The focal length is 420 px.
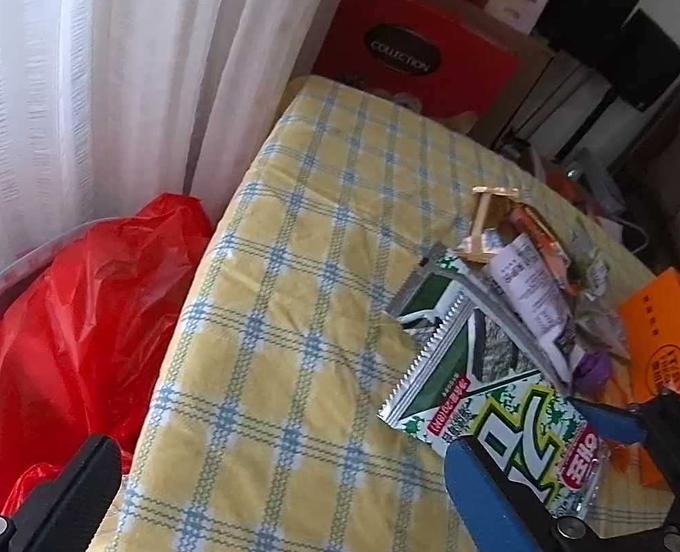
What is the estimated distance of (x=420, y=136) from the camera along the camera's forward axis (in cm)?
35.7

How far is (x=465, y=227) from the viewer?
0.984ft

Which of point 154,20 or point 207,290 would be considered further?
point 154,20

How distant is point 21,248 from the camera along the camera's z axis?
30.3cm

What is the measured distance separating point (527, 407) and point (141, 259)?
271 millimetres

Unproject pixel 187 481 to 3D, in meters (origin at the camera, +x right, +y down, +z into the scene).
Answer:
(-0.057, 0.079, 0.141)

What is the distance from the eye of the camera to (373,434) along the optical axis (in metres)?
0.180

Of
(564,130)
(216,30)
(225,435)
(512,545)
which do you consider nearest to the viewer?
(512,545)

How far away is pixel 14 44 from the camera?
0.166m

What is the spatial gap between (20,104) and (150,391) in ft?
0.754

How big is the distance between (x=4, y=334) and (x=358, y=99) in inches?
13.78

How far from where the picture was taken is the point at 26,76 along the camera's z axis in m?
0.193

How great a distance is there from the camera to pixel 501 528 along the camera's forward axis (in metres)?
0.073

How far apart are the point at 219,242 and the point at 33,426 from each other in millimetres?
194

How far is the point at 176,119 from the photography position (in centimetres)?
32.1

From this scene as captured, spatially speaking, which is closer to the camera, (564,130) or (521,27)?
(521,27)

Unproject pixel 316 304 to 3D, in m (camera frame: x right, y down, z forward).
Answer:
(-0.012, 0.014, 0.210)

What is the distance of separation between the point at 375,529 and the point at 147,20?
331 mm

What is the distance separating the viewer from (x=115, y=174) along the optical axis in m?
0.351

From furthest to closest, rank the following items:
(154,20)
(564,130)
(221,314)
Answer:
(564,130) > (154,20) > (221,314)

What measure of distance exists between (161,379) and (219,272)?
0.062 metres

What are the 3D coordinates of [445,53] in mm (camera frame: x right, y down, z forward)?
(163, -330, 551)

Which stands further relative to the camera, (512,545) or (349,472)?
(349,472)
